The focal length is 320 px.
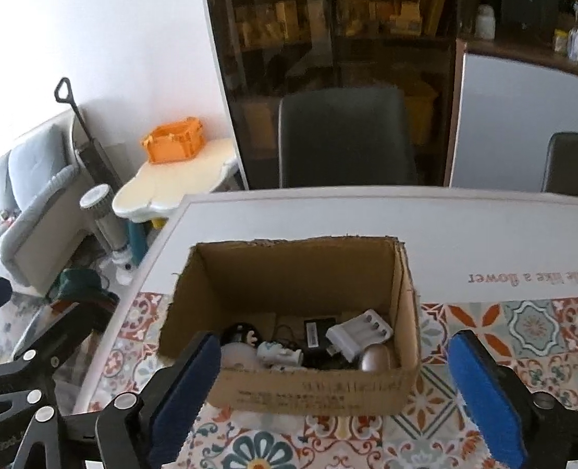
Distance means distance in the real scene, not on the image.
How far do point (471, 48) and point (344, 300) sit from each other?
34.74 inches

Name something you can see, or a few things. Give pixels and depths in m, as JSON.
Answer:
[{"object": "black adapter", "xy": [315, 332], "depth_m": 0.381}, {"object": "tiled runner", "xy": [564, 343], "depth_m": 0.309}, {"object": "white figurine", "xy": [280, 353], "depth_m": 0.333}, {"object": "open cardboard box", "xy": [314, 387], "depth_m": 0.253}, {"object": "white table", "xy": [434, 223], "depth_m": 0.542}, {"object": "white battery charger", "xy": [359, 332], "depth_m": 0.369}]

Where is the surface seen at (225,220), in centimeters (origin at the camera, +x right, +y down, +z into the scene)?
(-13.0, -2.8, 65.2)

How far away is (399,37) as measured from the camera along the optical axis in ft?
3.00

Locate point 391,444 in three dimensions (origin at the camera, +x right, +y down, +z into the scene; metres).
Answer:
(0.107, 0.235, 0.289)

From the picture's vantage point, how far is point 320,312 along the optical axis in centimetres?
41.8

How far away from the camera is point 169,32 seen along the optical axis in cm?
130.4

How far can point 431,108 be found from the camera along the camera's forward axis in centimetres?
107.1

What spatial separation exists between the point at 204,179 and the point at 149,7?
998 mm

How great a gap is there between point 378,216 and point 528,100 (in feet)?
2.49

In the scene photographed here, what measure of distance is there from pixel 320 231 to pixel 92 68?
183.5cm

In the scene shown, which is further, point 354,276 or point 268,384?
point 354,276

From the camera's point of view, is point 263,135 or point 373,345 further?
point 263,135

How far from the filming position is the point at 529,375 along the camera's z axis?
297 mm

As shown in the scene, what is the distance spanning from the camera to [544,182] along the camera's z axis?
0.56m

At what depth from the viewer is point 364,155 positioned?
89.5 cm

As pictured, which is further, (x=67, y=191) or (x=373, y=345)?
(x=67, y=191)

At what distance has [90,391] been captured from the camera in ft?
1.30
